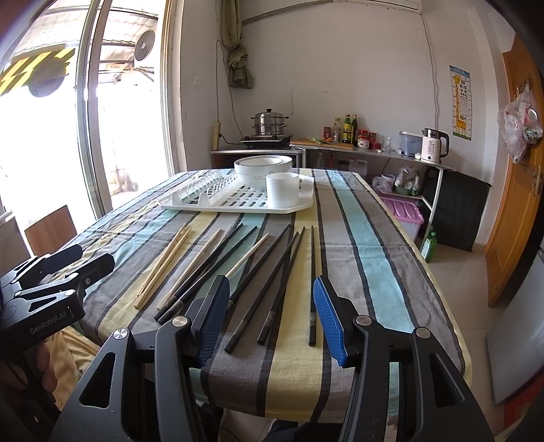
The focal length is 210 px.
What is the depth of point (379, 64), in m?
1.15
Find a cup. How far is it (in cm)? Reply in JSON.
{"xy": [282, 186], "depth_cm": 39.6}
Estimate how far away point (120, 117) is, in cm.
213.0
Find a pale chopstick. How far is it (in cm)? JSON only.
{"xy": [187, 270], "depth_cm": 26.2}
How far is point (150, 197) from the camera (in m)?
0.57
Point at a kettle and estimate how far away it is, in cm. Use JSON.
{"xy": [431, 149], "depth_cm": 98.4}
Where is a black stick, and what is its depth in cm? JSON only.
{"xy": [238, 332], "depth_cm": 18.0}
